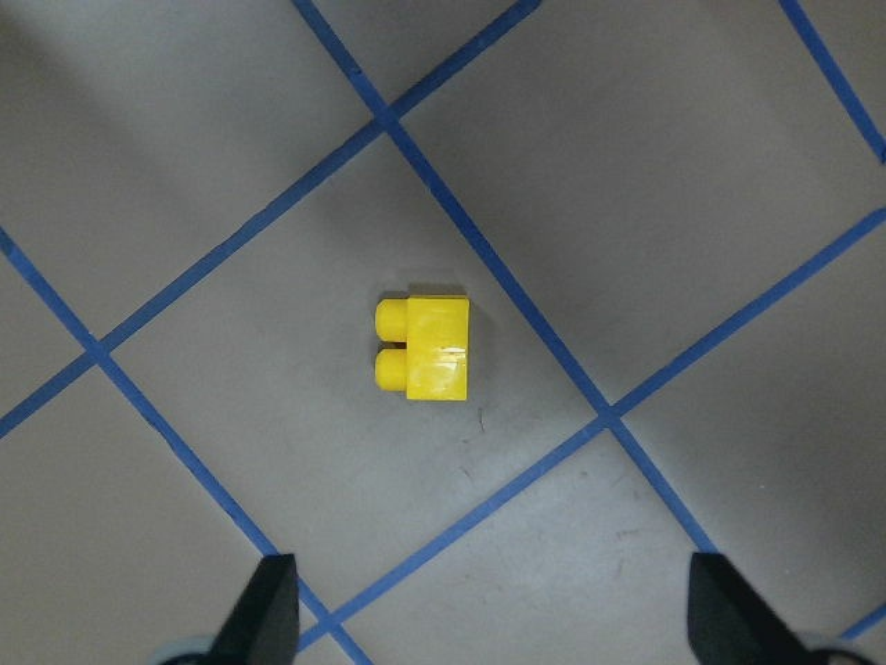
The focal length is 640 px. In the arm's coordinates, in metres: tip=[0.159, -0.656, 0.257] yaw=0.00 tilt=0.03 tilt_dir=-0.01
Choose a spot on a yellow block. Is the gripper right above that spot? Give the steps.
Yellow block: pixel (429, 324)
Going straight down, the gripper lands at: (459, 386)
Gap right in the image: about -0.017 m
Gap up in the image: about 0.038 m
Image right, in the arm's axes = (cos(yaw), sin(yaw)) = (cos(0.00), sin(0.00)) = (1.000, 0.000)
Image up, in the arm's axes = (-sin(yaw), cos(yaw)) = (0.000, 1.000)
Move = gap right * image right + gap up * image up = -0.017 * (1.000, 0.000) + 0.038 * (0.000, 1.000) = (-0.017, 0.038) m
Goal = tip + move = (0.159, -0.656) + (-0.017, 0.038) = (0.142, -0.618) m
Length of the move = sqrt((-0.017)^2 + 0.038^2) = 0.042 m
Lined up (within 0.02 m)? 0.042 >= 0.02, so no
